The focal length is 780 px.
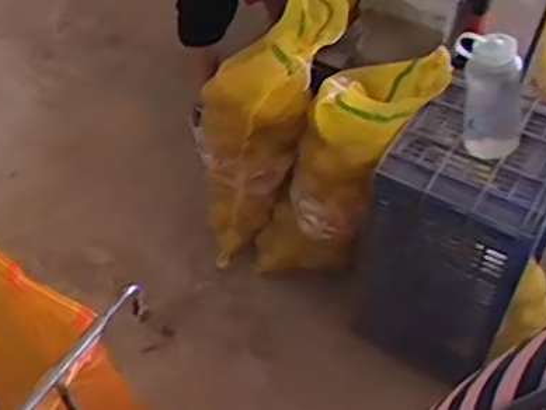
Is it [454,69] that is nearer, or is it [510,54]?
[510,54]

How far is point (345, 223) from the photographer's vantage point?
1.47 m

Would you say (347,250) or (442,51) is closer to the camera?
(442,51)

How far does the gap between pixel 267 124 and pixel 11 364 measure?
0.60 meters

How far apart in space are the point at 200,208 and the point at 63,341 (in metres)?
0.64

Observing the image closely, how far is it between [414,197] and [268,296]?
0.60m

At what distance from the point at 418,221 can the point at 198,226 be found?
52.8cm

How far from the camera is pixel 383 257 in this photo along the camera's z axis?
1.44m

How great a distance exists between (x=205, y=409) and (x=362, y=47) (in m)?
0.76

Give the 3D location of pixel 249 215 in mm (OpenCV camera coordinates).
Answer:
(-49, 22, 1617)

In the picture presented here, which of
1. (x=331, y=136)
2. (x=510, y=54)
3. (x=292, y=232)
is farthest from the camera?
(x=292, y=232)

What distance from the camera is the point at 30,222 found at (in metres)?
1.80

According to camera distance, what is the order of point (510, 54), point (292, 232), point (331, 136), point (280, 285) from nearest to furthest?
point (510, 54)
point (331, 136)
point (292, 232)
point (280, 285)

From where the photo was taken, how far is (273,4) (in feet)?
4.93

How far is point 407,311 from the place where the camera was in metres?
1.47

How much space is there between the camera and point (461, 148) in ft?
4.22

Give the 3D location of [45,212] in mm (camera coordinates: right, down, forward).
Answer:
(-520, 18, 1777)

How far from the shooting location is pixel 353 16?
1436 millimetres

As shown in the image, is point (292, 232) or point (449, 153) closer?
point (449, 153)

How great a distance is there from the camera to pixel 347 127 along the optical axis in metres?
1.34

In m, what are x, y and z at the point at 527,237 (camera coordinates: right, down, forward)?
(0.404, 0.052, 1.253)

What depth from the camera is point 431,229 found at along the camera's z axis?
1.31 metres

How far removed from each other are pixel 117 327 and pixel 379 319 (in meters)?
0.52
